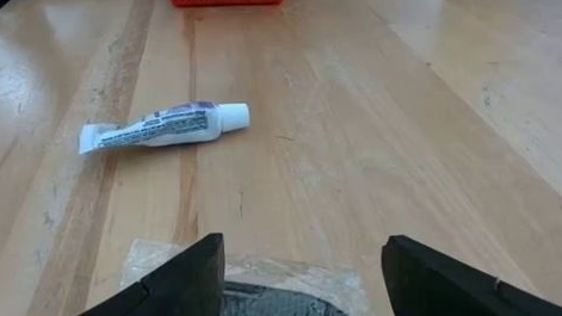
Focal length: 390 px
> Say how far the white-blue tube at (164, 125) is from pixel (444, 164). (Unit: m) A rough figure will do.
0.16 m
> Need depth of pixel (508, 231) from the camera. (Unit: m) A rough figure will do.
0.18 m
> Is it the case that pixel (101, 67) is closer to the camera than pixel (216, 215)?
no
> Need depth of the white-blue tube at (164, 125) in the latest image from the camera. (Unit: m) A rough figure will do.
0.22 m
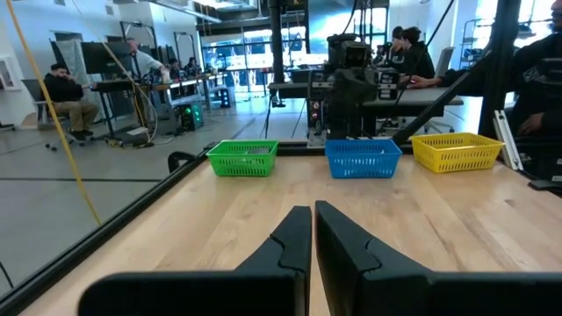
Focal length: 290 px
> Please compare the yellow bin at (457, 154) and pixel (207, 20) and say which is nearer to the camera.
the yellow bin at (457, 154)
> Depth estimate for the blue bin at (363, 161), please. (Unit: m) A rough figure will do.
0.57 m
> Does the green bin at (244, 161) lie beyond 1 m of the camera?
no
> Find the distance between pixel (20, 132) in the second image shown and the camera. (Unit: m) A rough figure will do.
4.50 m
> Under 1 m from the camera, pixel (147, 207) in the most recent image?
yes
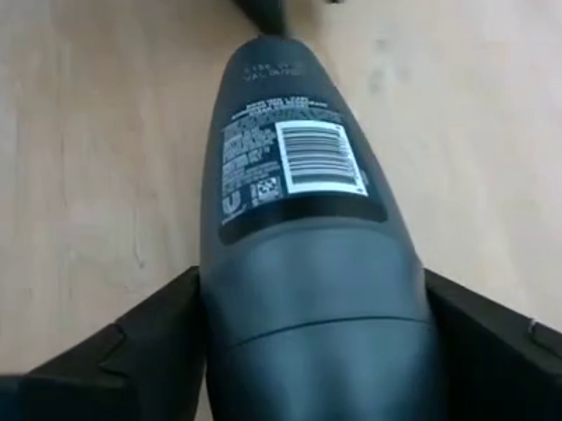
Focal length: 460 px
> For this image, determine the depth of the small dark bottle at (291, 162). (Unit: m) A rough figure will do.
0.09 m
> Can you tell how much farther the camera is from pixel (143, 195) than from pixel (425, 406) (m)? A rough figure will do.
0.05 m
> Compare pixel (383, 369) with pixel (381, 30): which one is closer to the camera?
pixel (383, 369)
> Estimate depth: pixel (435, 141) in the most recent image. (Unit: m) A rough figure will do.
0.16 m
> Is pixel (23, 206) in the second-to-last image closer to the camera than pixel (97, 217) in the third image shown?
no
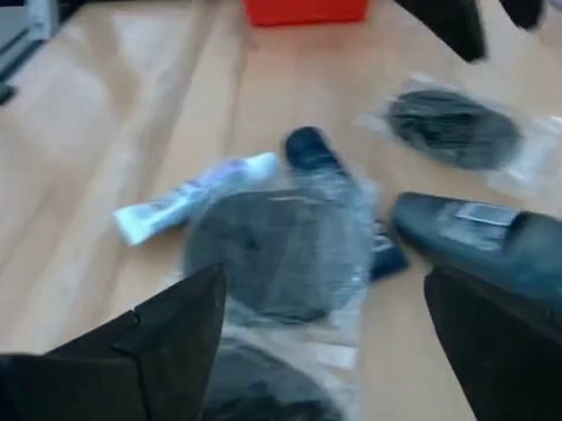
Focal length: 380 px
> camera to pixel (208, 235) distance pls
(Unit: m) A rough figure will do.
0.20 m
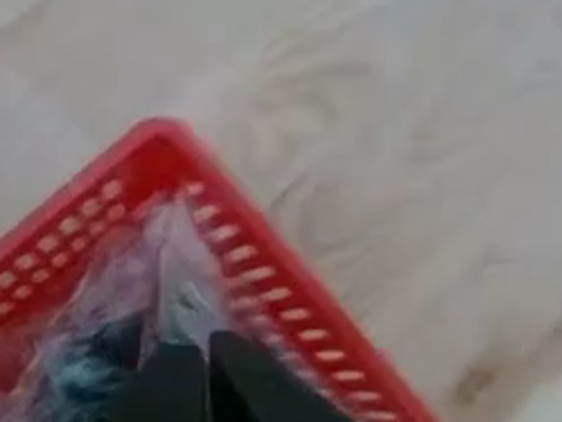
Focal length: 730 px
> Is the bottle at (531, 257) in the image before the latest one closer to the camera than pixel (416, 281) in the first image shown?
no
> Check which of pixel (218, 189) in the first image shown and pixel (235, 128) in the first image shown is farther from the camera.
pixel (235, 128) in the first image shown
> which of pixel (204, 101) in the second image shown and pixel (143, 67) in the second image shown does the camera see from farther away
pixel (204, 101) in the second image shown
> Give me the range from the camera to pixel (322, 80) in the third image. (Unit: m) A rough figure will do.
0.12 m
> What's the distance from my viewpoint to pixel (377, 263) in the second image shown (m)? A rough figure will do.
0.06 m
